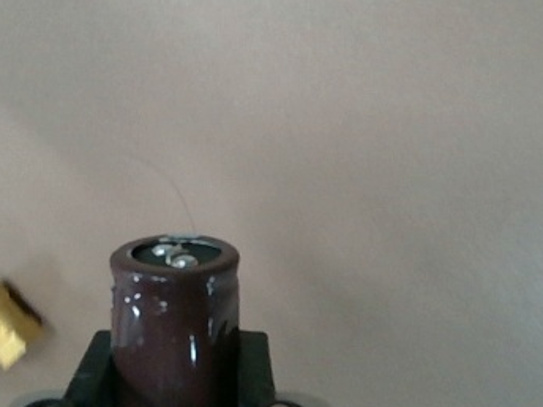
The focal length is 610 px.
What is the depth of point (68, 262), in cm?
29.0
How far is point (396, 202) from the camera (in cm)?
25.9
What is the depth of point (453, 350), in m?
0.265
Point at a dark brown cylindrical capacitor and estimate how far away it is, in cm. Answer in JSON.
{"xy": [174, 283], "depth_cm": 12.8}
